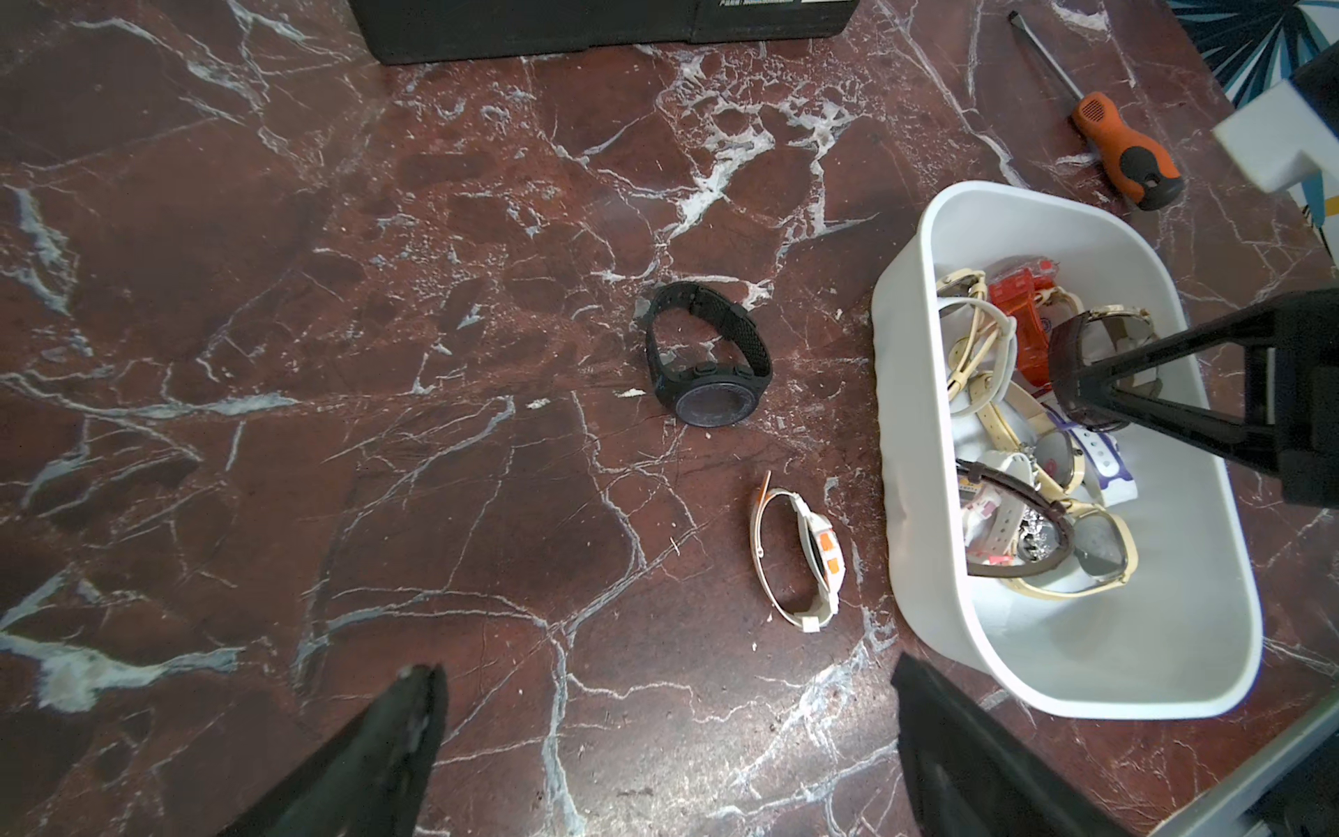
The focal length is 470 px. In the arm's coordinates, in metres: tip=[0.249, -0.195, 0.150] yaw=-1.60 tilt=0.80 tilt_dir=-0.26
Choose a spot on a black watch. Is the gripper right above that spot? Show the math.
Black watch: at (708, 393)
Going straight down, the gripper lands at: (603, 619)
Offset right in the picture ≈ 0.044 m
Offset up in the picture ≈ 0.097 m
Picture right, in the arm's axes = (cos(yaw), sin(yaw)) = (cos(-1.60), sin(-1.60)) = (-0.029, -1.000)
Picture up, in the arm's axes = (-sin(yaw), cos(yaw)) = (1.000, -0.029)
Move = offset right × picture right + offset up × picture up = 0.044 × (-0.029, -1.000) + 0.097 × (1.000, -0.029) = (0.096, -0.047) m
New position = tip + move = (0.249, -0.195) + (0.096, -0.047) = (0.345, -0.242) m
Length of the move = √(0.096² + (-0.047)²) = 0.107 m
Lined up (within 0.02 m)? 0.107 ≥ 0.02, so no
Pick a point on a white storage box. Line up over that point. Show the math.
White storage box: at (1151, 649)
Going straight down, the gripper lands at: (603, 619)
Offset right in the picture ≈ 0.268 m
Offset up in the picture ≈ -0.016 m
Picture right, in the arm's axes = (cos(yaw), sin(yaw)) = (cos(-1.60), sin(-1.60)) = (-0.029, -1.000)
Picture up, in the arm's axes = (-sin(yaw), cos(yaw)) = (1.000, -0.029)
Move = offset right × picture right + offset up × picture up = 0.268 × (-0.029, -1.000) + (-0.016) × (1.000, -0.029) = (-0.024, -0.268) m
New position = tip + move = (0.249, -0.195) + (-0.024, -0.268) = (0.225, -0.463) m
Length of the move = √((-0.024)² + (-0.268)²) = 0.269 m
Already lined up (within 0.02 m)? 0.269 ≥ 0.02, so no
